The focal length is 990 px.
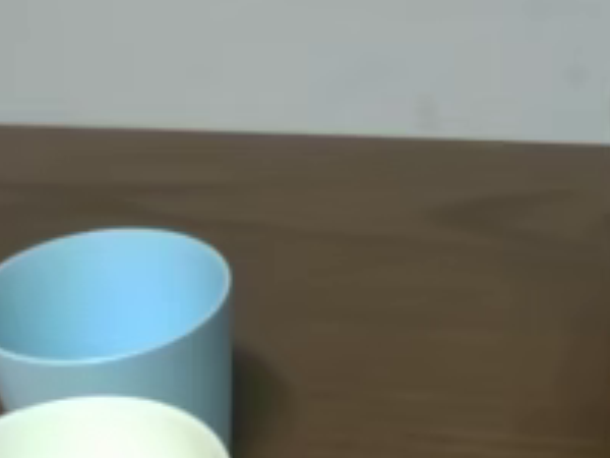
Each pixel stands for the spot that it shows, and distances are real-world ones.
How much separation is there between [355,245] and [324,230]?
25 millimetres

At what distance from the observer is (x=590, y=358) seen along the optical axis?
402mm

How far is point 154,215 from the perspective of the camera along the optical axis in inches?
21.58

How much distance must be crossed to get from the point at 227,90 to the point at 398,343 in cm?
24.7

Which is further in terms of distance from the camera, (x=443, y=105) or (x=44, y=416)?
(x=443, y=105)

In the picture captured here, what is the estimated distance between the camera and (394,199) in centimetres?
54.5

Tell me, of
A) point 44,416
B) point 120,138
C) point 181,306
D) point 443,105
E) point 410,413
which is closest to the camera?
point 44,416

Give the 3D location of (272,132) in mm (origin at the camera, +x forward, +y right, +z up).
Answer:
(629, -17, 58)

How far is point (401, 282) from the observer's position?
1.540ft

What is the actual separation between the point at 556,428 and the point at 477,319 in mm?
82

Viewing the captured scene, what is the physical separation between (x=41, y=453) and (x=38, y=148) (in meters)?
0.388

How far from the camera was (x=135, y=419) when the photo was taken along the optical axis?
26.8 cm

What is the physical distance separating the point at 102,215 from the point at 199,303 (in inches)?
9.03

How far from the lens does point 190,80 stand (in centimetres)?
62.0

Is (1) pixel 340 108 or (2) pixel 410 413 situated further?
(1) pixel 340 108

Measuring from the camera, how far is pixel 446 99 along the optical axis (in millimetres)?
587

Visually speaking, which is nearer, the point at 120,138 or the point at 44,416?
the point at 44,416

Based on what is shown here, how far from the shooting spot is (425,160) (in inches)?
23.09

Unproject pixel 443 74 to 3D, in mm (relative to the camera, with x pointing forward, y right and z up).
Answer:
(581, 82, 90)

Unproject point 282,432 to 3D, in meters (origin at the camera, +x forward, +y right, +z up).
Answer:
(0.381, -0.008, -0.077)

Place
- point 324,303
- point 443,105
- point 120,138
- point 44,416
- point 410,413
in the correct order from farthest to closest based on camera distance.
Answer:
point 120,138 → point 443,105 → point 324,303 → point 410,413 → point 44,416

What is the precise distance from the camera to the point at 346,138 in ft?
2.032

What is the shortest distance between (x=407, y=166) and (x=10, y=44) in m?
0.244
